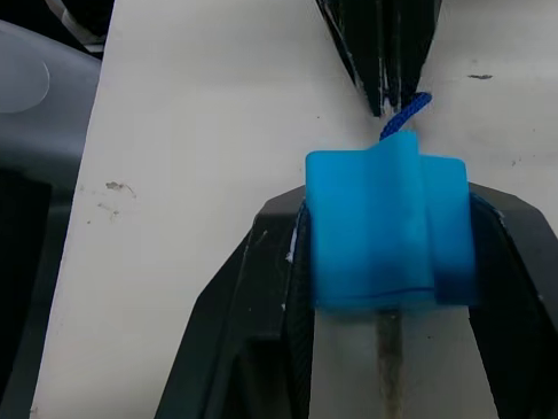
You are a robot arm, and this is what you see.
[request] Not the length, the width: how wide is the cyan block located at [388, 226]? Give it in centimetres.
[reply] About 2.9 centimetres
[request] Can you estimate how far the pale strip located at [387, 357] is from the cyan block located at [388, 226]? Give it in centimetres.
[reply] About 3.1 centimetres
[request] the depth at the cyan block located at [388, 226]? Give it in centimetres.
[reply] About 7.8 centimetres
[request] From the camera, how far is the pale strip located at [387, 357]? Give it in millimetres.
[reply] About 90 millimetres
